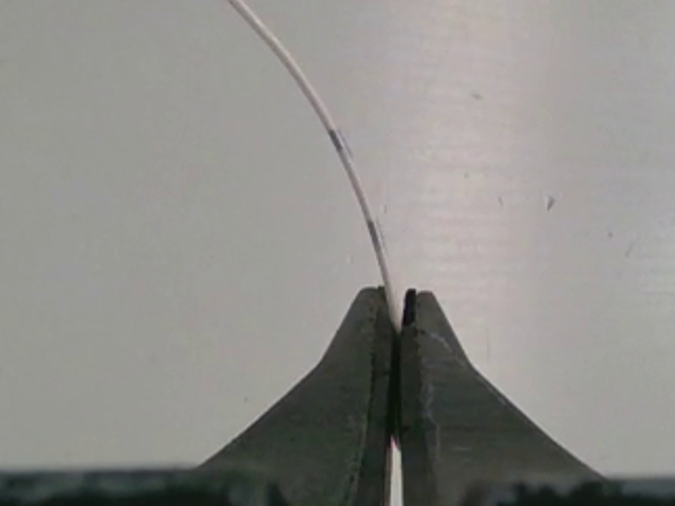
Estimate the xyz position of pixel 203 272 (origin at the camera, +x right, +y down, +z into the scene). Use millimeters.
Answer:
(-40, 6, 282)

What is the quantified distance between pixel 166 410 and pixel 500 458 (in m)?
0.213

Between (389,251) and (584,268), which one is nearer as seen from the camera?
(389,251)

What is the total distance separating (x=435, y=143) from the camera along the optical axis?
0.987 feet

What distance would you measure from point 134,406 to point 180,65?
104 mm

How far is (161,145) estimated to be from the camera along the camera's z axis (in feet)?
0.905

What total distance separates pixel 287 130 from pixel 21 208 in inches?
3.22

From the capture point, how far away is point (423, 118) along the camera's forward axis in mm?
299

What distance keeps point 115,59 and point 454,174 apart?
0.378ft

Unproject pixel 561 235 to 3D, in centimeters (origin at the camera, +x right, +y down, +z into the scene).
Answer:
(8.0, -0.7, 31.6)

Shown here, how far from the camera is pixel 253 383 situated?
28.8 cm

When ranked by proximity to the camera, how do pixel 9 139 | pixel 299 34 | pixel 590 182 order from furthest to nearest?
pixel 590 182 → pixel 299 34 → pixel 9 139

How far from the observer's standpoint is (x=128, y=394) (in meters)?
0.277

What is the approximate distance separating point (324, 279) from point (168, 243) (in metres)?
0.051

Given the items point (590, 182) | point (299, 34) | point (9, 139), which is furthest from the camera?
point (590, 182)

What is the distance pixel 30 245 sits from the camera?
267 millimetres

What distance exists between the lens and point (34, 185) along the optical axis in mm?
267

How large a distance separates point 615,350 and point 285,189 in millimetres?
136

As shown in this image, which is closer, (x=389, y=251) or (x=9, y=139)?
(x=9, y=139)

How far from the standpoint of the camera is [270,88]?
28.4 cm

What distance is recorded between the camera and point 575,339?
32.0 centimetres

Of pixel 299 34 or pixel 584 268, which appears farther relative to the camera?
pixel 584 268

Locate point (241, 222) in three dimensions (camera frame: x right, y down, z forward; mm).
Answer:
(-29, -10, 284)
